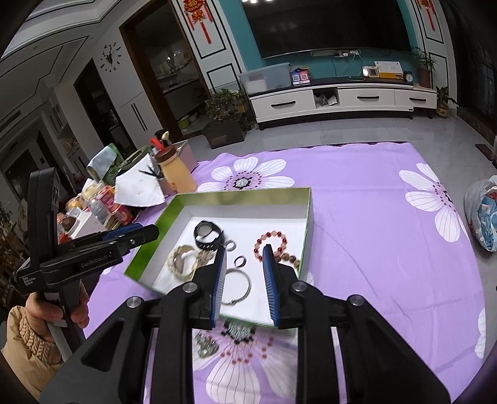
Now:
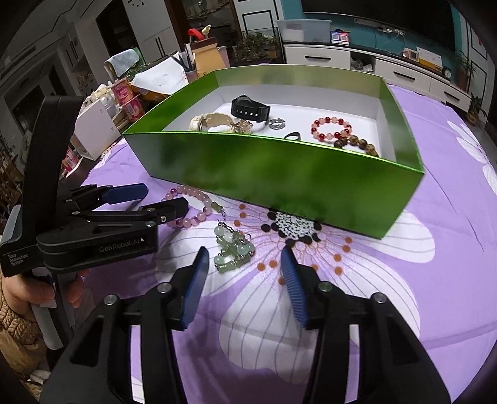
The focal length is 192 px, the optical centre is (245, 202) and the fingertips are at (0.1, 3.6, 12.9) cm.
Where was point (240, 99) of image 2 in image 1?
[201, 225]
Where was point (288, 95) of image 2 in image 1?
[239, 211]
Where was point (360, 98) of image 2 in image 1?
[295, 207]
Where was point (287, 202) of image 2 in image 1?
[234, 319]
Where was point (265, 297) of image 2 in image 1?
[226, 370]
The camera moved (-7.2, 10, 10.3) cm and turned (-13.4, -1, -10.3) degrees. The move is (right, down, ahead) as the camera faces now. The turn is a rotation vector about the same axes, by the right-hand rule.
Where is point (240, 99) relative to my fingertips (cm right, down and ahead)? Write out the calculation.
Match in image 1: (201, 225)
Lens distortion: too large to triangulate
Depth ≈ 25.9 cm
Right of the camera ≈ -0.7 cm
Down from the camera ≈ -15.4 cm
From the fingertips = (right, down, depth) - fingertips = (-0.7, -15.4, 25.9) - (0.1, 3.6, 12.9) = (-0.8, -19.0, 13.0) cm
Between the fingers? no
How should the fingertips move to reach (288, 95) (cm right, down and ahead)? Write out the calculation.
Match in image 1: (239, 211)
Lens distortion: too large to triangulate
Depth ≈ 26.4 cm
Right of the camera ≈ 6.7 cm
Down from the camera ≈ -16.9 cm
From the fingertips = (right, down, depth) - fingertips = (6.7, -16.9, 26.4) - (0.1, 3.6, 12.9) = (6.6, -20.5, 13.5) cm
Between the fingers? no
